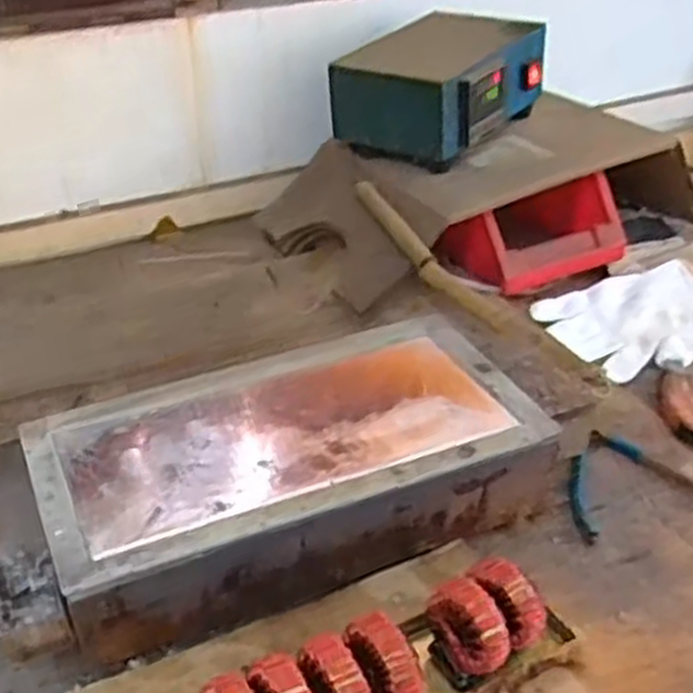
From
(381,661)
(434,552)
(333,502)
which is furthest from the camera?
(434,552)

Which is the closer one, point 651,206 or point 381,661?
point 381,661

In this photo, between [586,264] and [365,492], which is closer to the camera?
[365,492]

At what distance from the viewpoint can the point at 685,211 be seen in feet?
3.358

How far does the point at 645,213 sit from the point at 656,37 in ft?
2.624

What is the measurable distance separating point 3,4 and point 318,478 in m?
0.640

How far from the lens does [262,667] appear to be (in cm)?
45.7

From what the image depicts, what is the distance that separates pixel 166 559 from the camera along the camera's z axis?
486 mm

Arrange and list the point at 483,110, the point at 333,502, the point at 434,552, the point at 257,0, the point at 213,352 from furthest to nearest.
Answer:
the point at 257,0 > the point at 483,110 > the point at 213,352 > the point at 434,552 > the point at 333,502

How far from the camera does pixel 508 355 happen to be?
0.680m

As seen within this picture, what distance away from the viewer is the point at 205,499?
1.710 feet

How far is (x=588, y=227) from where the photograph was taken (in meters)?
0.958

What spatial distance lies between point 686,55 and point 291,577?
1.452 m

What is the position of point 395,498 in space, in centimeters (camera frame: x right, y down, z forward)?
(3.0, 9.5, 54.2)

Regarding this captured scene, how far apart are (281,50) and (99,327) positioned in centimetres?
41.3

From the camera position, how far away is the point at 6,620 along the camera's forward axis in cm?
46.5

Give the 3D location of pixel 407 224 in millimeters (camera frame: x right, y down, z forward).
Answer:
(58, -118, 849)

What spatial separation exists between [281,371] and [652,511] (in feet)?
0.949

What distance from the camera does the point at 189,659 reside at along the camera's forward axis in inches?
20.22

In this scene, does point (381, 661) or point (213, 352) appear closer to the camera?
point (381, 661)

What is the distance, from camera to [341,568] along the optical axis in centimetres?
55.8

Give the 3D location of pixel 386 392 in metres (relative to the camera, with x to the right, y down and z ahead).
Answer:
(0.028, 0.033, 0.621)

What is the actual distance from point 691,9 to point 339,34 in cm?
89.1
